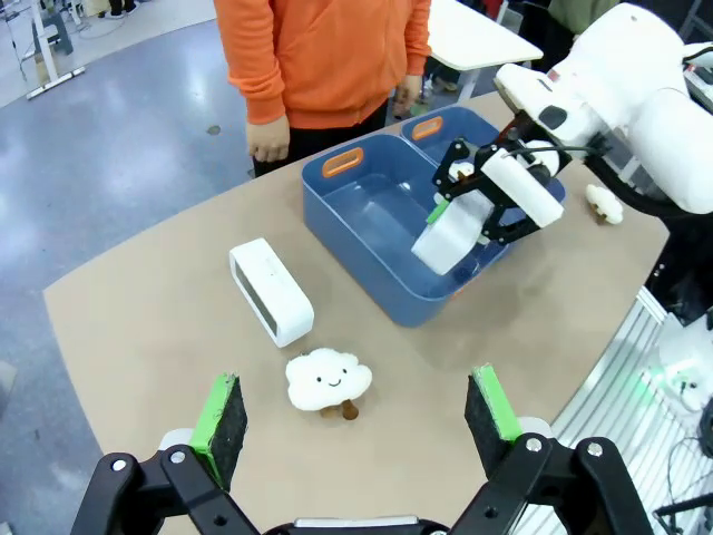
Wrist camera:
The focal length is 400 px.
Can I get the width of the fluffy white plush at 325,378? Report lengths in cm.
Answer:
9.5
